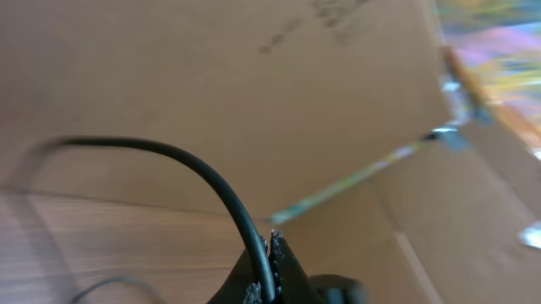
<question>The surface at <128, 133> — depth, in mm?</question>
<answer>Looking through the camera, the surface at <128, 133> is about 491 millimeters away.</answer>
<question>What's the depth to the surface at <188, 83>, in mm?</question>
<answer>In this image, the depth of the surface at <188, 83> is roughly 438 millimeters.</answer>
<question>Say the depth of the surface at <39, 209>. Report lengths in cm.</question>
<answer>Relative to the camera, the surface at <39, 209> sits at a depth of 53.2 centimeters.</answer>
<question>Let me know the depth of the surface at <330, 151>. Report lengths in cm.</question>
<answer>The surface at <330, 151> sits 77.0 centimeters from the camera.</answer>
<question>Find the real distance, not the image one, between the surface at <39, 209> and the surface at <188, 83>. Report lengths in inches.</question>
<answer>The distance of the surface at <39, 209> from the surface at <188, 83> is about 15.8 inches.</answer>
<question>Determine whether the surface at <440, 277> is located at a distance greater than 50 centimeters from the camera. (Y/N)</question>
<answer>Y</answer>
